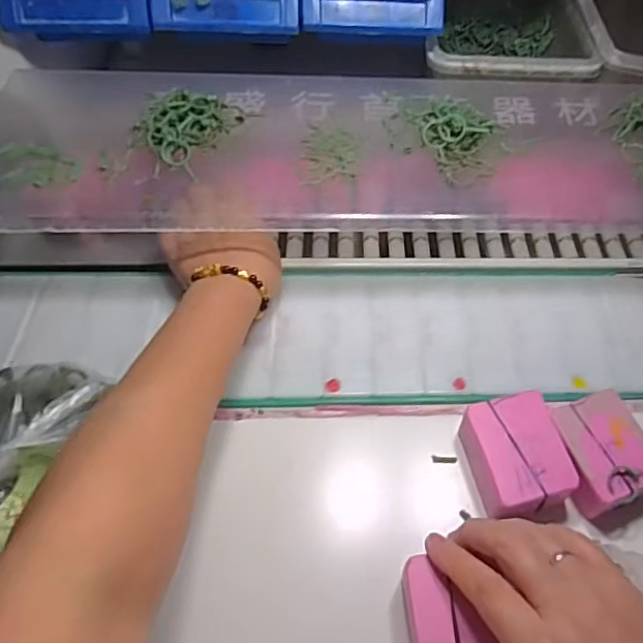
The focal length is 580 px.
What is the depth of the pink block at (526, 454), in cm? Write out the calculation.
Opposite edges: (486, 402), (531, 516)
Actual span ≈ 8.4 cm
Span in the image = √((531 − 486)² + (516 − 402)²) = 123 px
Distance from the camera = focal length × actual span ÷ span in the image = 580 × 8.4 ÷ 123 = 39.6 cm
